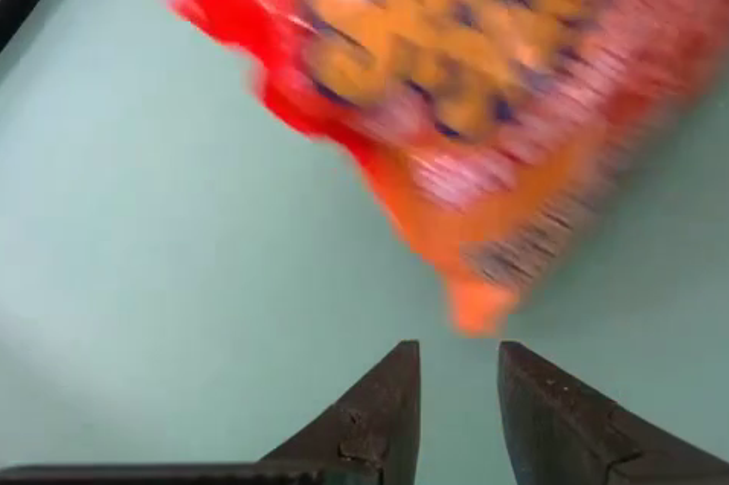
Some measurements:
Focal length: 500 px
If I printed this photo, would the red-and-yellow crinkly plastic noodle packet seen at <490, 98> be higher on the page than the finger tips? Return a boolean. True
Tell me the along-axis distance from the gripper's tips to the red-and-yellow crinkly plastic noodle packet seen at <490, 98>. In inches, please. 1
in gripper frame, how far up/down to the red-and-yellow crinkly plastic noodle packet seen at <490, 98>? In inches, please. 2 up
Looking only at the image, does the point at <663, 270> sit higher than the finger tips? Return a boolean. True
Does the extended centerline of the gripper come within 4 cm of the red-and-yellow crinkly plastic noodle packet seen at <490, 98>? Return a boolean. False
